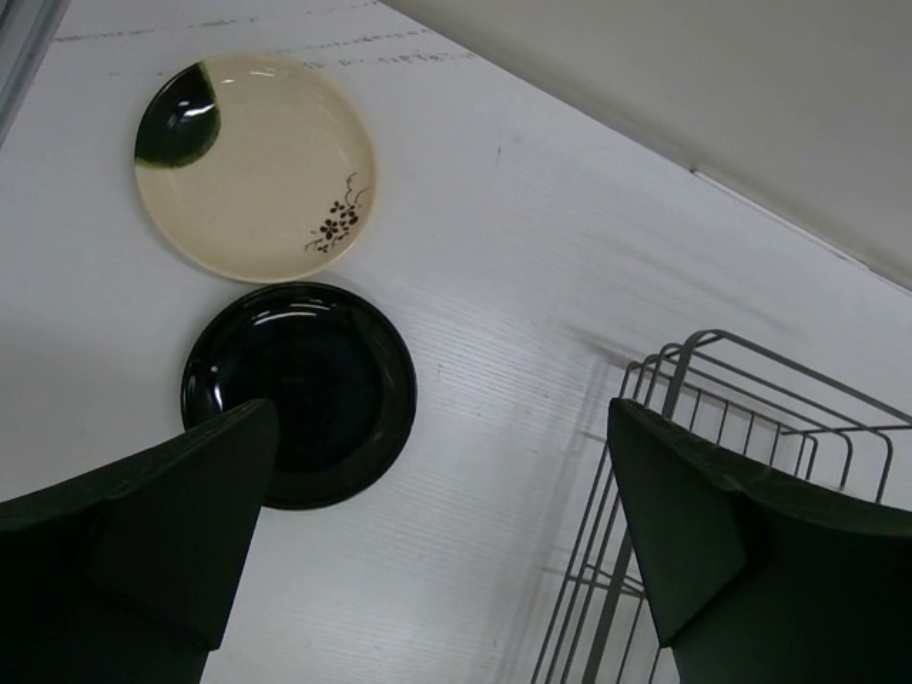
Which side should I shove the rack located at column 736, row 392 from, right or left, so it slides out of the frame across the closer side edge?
left
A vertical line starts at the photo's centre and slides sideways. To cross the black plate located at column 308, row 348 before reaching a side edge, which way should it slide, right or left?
left
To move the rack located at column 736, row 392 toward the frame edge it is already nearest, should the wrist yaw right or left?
left
